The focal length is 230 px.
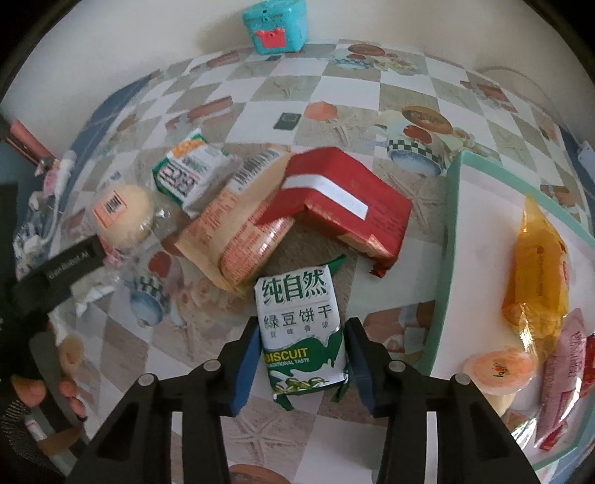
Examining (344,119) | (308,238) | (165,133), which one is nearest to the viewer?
(308,238)

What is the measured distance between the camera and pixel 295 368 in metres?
0.101

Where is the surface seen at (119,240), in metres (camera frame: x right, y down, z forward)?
(-0.141, -0.017, 0.136)

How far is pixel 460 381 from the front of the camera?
0.062m

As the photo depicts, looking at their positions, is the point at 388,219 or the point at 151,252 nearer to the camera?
the point at 388,219

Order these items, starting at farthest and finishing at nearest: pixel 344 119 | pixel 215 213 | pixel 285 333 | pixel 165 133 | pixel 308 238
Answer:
pixel 165 133 → pixel 344 119 → pixel 308 238 → pixel 215 213 → pixel 285 333

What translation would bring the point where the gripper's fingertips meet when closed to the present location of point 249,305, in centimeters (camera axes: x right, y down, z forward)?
(-3.4, -1.0, 1.1)

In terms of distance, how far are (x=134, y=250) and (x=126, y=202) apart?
1.65 inches

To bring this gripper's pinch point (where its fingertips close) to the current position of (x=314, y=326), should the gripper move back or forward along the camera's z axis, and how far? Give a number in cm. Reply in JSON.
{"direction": "back", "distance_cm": 2.4}

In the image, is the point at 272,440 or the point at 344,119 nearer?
the point at 272,440

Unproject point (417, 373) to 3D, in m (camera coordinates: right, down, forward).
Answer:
(0.042, 0.041, 0.069)

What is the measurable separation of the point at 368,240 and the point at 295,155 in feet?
0.217

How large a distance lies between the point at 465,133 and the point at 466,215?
0.105 metres

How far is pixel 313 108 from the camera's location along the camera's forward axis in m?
0.180

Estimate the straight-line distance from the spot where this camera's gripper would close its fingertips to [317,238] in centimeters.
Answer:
5.5

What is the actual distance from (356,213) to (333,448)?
0.141 metres

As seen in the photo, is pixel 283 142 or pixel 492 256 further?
pixel 283 142

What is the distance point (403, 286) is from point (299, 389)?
85 millimetres

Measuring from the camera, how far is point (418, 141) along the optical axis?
15.8 cm

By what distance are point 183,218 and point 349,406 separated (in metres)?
0.180

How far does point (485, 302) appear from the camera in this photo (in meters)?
0.117

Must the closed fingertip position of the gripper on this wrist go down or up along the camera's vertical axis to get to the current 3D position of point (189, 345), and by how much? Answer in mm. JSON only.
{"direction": "down", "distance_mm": 21}

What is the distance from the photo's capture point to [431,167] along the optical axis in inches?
5.91

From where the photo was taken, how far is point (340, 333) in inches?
4.10

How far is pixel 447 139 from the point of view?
0.156m

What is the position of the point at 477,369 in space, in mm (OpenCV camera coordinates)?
(111, 68, 101)

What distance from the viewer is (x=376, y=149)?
15.9 cm
